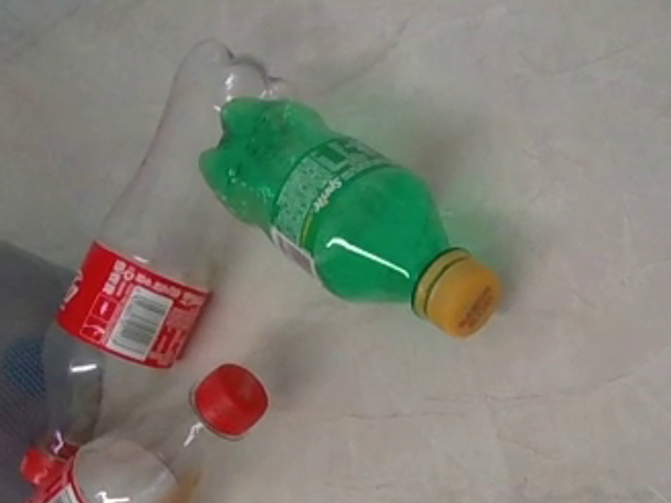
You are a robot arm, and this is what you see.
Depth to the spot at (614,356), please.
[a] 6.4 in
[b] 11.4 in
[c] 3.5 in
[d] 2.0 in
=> [b]
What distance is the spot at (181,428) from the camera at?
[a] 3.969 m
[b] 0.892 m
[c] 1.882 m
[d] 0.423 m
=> [d]
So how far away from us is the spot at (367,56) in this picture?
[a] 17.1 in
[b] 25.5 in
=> [a]
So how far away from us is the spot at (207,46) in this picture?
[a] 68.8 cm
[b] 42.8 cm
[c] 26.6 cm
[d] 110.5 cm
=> [b]
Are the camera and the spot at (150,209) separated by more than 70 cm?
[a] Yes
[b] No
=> [b]
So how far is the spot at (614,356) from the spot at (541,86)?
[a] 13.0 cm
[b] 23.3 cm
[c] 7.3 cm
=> [a]
